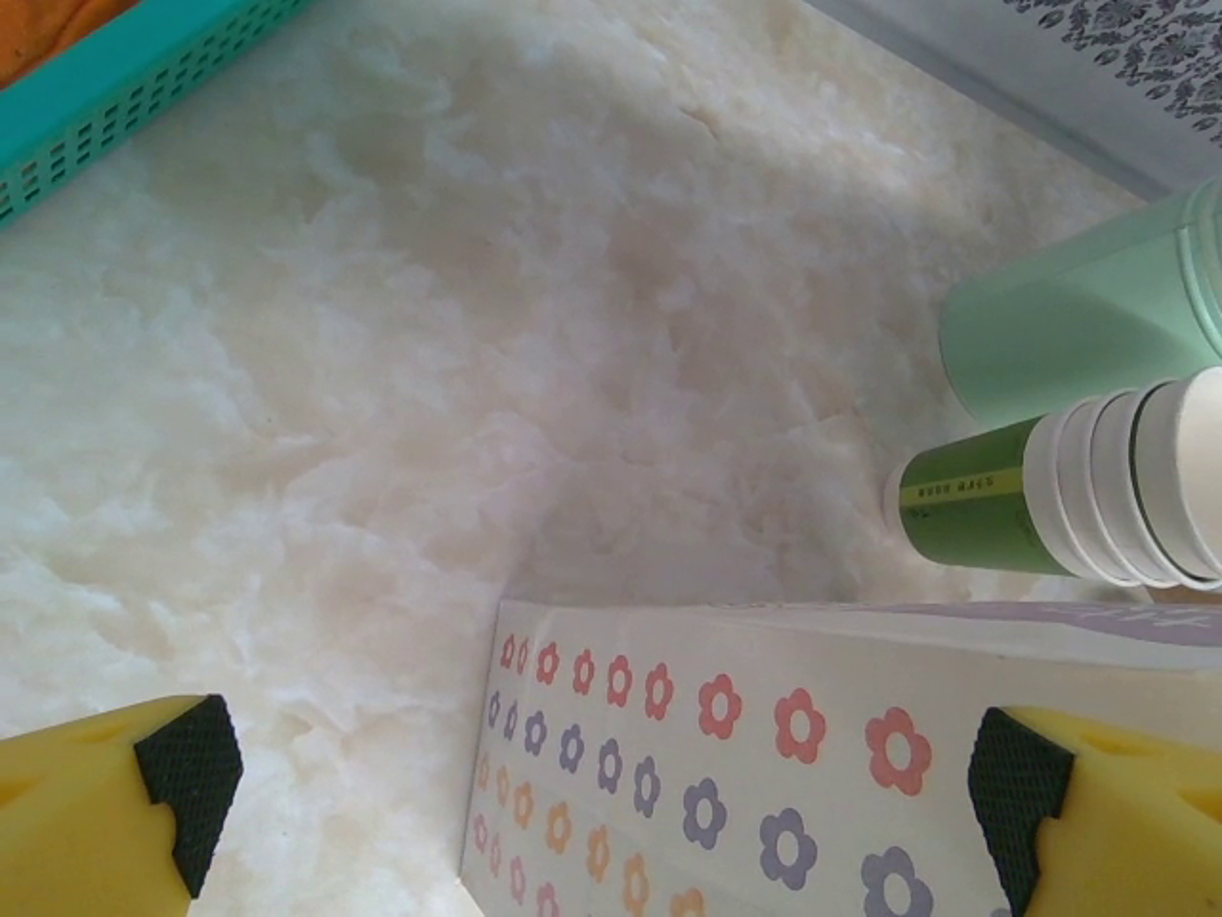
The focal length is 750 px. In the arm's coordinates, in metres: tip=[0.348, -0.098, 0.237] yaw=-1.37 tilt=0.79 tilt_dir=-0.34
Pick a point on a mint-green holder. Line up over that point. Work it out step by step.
Mint-green holder: pixel (1079, 316)
Spot straight below the gripper: (335, 656)
Error right in the image ≈ 0.348 m
Error up in the image ≈ 0.171 m
Image right, in the arm's axes = (cos(yaw), sin(yaw)) = (cos(-1.37), sin(-1.37)) = (0.199, -0.980)
Image up, in the arm's axes = (-sin(yaw), cos(yaw)) = (0.980, 0.199)
Move = error right × image right + error up × image up = 0.348 × (0.199, -0.980) + 0.171 × (0.980, 0.199) = (0.237, -0.307) m
Target = tip + move = (0.348, -0.098) + (0.237, -0.307) = (0.585, -0.405) m
Distance to move = √(0.237² + (-0.307)²) = 0.388 m
Lined up to begin with (within 0.02 m)? 0.388 ≥ 0.02, so no
